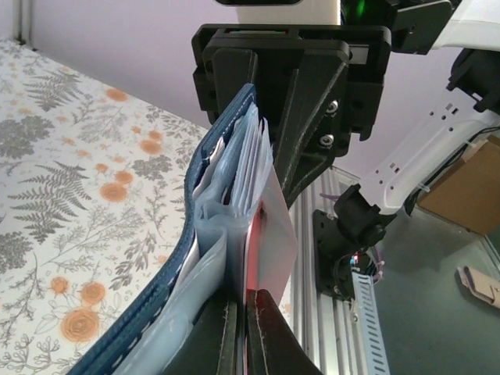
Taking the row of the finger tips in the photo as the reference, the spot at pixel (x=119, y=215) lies above it.
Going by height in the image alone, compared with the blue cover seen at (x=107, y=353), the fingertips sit higher.
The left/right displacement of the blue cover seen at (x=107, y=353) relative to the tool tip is 2.5 cm to the left.
